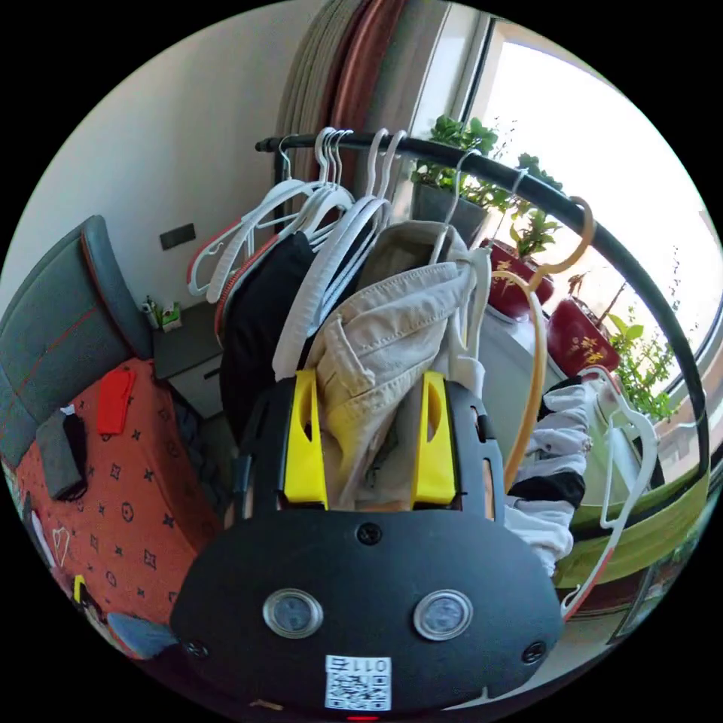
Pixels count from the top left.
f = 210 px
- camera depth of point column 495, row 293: 68.9 cm
